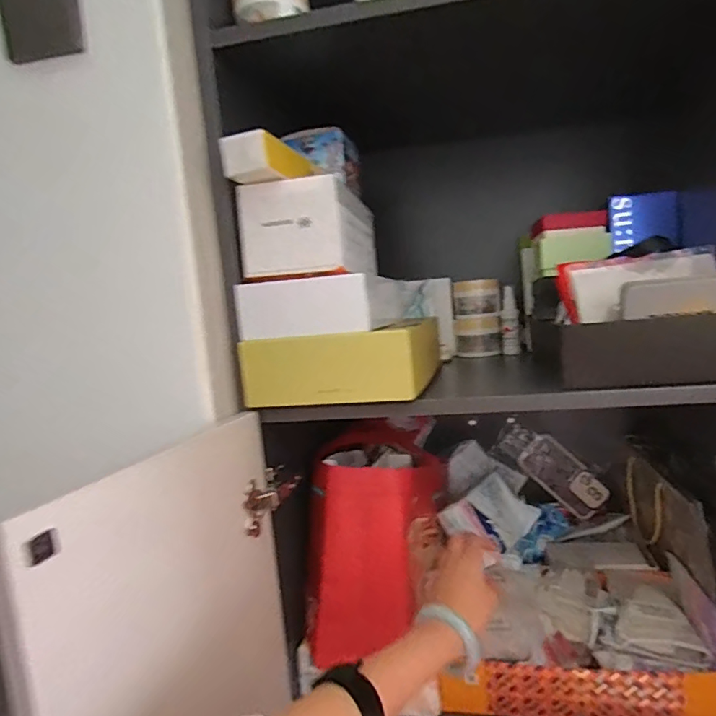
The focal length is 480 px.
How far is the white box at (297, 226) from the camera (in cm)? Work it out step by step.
Opposite edges: (238, 226), (374, 226)
Physical span ≈ 17.7 cm
Apparent span = 374 − 238 = 136 px
Depth = focal length × physical span ÷ apparent span = 480 × 17.7 ÷ 136 = 62.5 cm
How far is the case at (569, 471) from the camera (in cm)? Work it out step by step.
Opposite edges: (526, 445), (601, 508)
Physical span ≈ 18.7 cm
Apparent span = √((601 − 526)² + (508 − 445)²) = 98 px
Depth = focal length × physical span ÷ apparent span = 480 × 18.7 ÷ 98 = 91.6 cm
